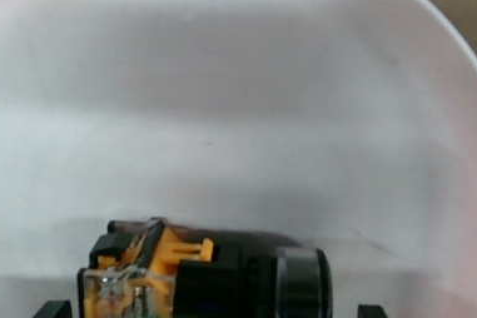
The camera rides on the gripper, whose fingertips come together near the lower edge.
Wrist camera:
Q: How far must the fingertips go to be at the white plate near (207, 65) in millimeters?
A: 86 mm
